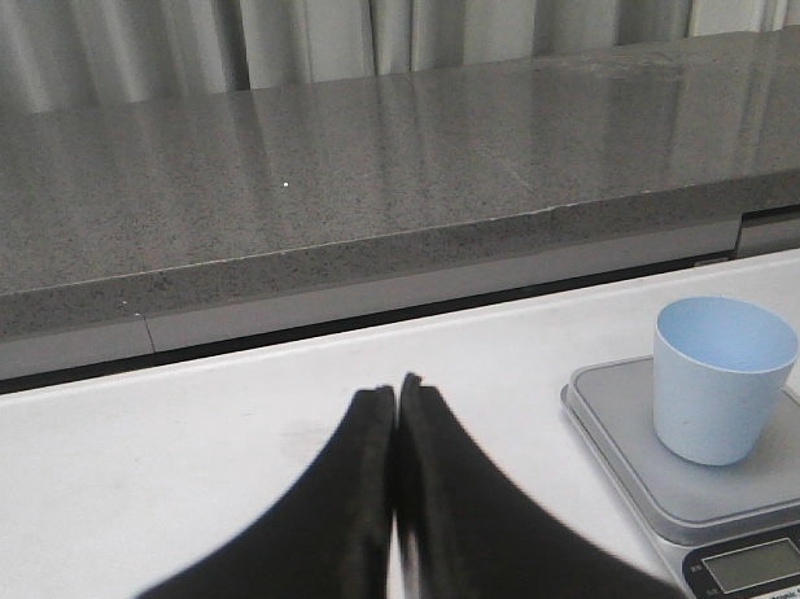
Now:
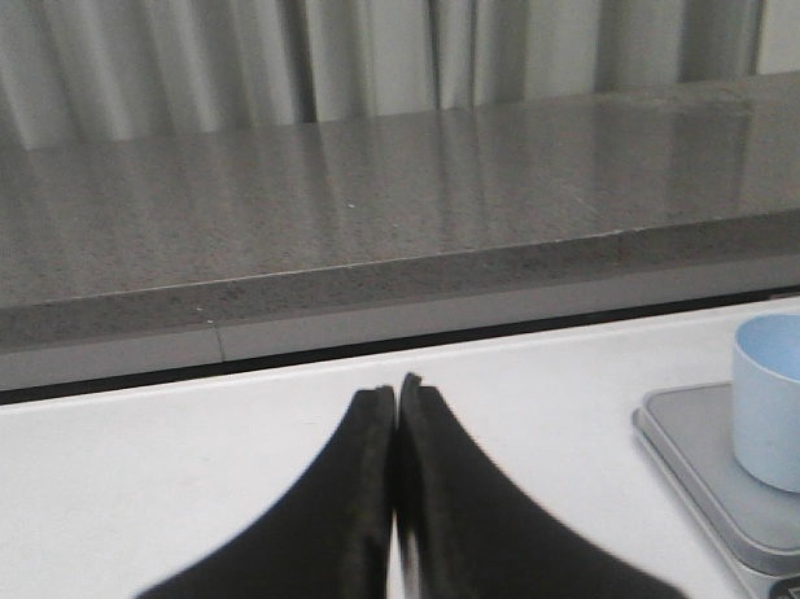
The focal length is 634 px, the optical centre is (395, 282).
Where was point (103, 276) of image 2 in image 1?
[19, 270]
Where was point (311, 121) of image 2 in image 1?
[244, 88]
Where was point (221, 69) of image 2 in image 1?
[144, 35]
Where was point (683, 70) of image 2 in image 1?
[620, 31]
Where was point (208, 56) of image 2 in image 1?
[129, 21]
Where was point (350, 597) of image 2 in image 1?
on the gripper
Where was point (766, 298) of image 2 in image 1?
[691, 265]
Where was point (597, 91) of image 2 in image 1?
[534, 54]
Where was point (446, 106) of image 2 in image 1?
[384, 72]
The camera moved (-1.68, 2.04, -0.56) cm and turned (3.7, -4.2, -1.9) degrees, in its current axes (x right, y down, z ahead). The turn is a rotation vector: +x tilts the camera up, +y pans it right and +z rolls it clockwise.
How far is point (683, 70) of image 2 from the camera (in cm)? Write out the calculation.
Same point in image 1: (620, 31)
Lens distortion: small
Without the rotation = (620, 31) rotated by (-3.7, 4.2, 1.9) degrees = (676, 79)
Disparity in y = 79 - 70 = 9 px, too small to triangulate
Depth ≈ 119.3 cm
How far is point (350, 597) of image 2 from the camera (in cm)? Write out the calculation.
Same point in image 1: it moves with the camera, so can't triangulate
Depth ≈ 6.0 cm
